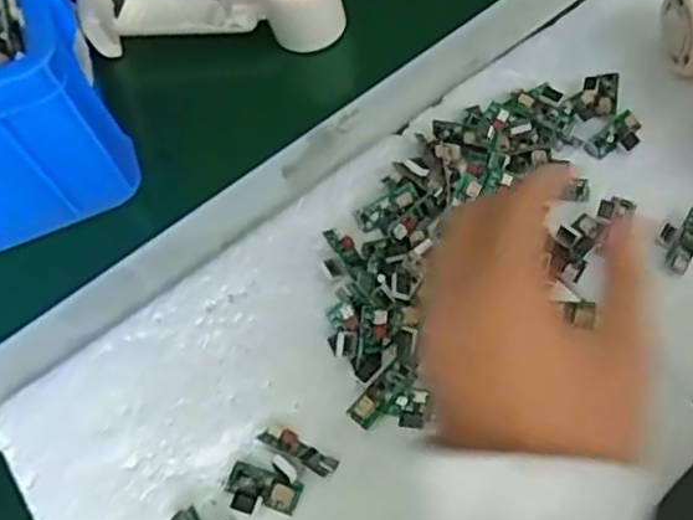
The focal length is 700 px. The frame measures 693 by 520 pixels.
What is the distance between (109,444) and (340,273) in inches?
5.51

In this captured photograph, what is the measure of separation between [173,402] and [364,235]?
0.434 ft

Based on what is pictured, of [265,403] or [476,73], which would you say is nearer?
[265,403]

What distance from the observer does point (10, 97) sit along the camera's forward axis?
1.243 feet

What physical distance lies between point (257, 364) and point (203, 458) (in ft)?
0.17

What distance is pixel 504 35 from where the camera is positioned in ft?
1.55

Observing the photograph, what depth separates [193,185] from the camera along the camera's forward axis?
57.6 cm

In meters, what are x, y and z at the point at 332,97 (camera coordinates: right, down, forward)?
(-0.010, -0.127, 0.539)

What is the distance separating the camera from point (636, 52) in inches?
17.17

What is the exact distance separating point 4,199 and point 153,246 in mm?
89

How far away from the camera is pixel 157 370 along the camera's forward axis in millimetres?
389

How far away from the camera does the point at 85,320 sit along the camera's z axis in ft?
1.37

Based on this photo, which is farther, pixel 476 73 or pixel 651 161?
pixel 476 73

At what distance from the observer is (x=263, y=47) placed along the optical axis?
1.702 feet

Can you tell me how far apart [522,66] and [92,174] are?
280mm

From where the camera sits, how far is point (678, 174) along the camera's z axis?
382 mm

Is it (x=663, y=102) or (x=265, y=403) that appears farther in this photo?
(x=663, y=102)

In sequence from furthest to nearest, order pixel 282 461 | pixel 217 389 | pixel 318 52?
pixel 318 52 > pixel 217 389 > pixel 282 461

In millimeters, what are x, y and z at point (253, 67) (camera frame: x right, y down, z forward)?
(-69, -147, 530)

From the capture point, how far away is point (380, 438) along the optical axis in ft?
1.13

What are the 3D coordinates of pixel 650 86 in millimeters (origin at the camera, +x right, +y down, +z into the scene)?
(193, -110, 416)

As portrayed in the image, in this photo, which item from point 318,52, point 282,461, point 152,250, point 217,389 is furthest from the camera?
point 318,52

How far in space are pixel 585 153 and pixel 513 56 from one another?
0.310ft
